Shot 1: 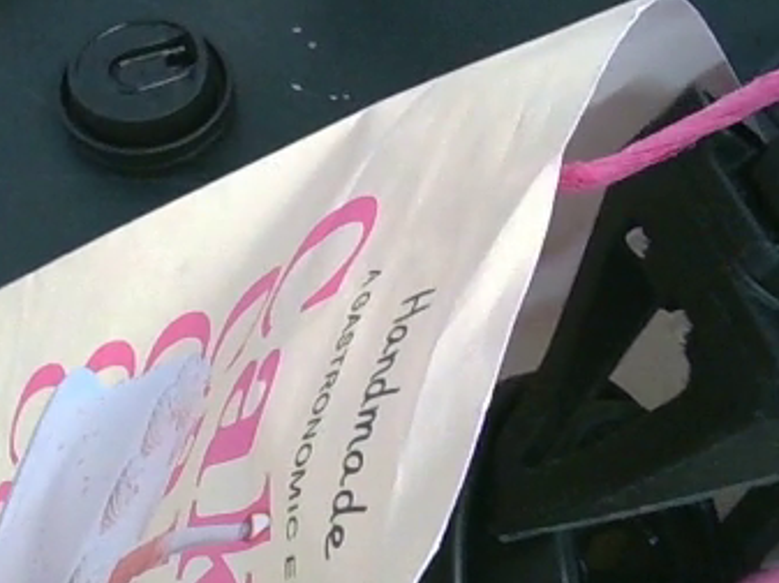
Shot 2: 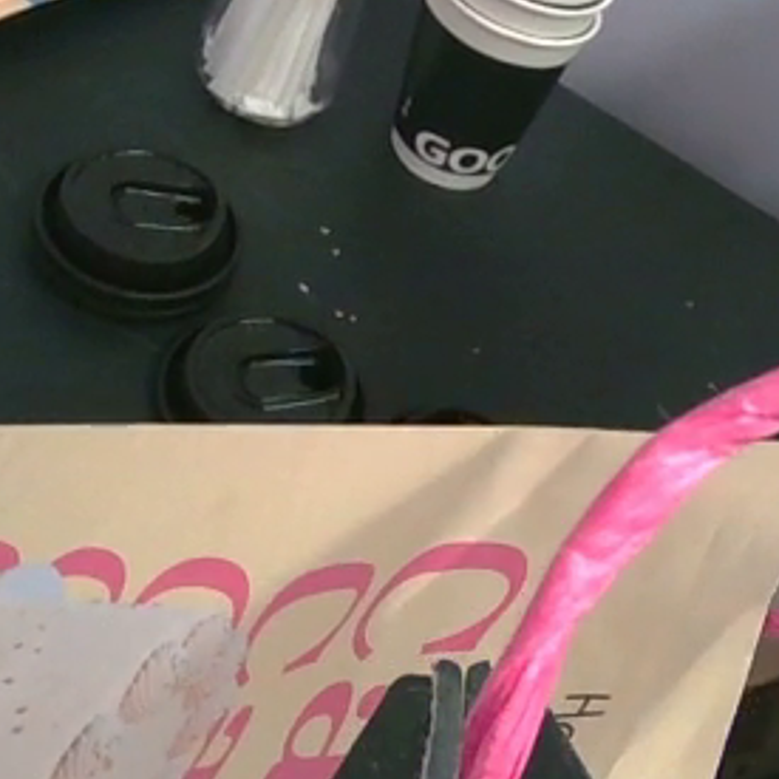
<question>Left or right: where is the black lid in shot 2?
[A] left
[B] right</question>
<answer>A</answer>
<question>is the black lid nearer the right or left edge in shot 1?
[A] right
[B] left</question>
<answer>B</answer>
